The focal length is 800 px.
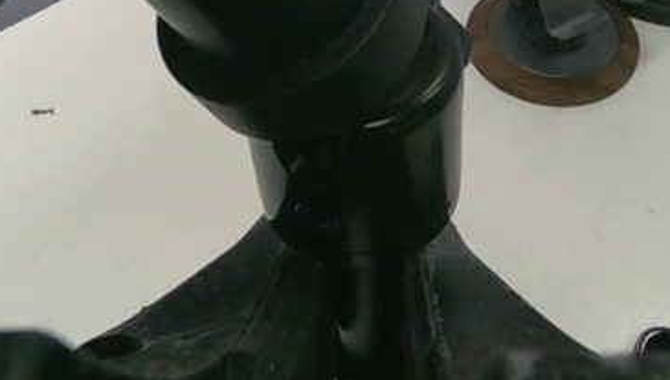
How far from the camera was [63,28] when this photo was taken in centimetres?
44.7

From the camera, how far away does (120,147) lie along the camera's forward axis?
39.6 cm

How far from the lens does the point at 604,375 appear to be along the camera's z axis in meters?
0.033

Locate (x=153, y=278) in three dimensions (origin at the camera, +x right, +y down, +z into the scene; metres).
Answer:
(-0.077, 0.037, 0.354)

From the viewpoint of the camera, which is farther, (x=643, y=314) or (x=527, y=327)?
(x=643, y=314)

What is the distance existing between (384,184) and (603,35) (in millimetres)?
355

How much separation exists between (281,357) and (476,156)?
311 millimetres

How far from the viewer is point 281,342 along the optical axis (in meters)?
0.082

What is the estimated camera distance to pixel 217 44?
7.2cm

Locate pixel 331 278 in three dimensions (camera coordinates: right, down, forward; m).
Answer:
(0.000, 0.011, 0.107)

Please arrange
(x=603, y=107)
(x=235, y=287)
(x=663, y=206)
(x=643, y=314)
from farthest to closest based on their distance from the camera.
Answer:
(x=603, y=107), (x=663, y=206), (x=643, y=314), (x=235, y=287)

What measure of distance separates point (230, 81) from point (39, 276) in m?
0.309

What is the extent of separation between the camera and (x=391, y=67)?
78 millimetres

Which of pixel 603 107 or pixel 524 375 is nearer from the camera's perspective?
pixel 524 375

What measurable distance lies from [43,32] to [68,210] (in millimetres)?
126

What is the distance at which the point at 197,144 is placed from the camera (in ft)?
1.298

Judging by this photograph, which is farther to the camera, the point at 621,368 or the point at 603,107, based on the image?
the point at 603,107

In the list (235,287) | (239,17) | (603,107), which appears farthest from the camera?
(603,107)

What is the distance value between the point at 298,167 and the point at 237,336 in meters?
0.021

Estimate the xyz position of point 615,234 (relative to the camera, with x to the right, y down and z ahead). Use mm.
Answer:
(126, 20, 351)

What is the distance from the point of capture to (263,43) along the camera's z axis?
0.071 metres

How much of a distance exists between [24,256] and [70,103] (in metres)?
0.089

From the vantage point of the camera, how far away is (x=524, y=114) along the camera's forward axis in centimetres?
39.4
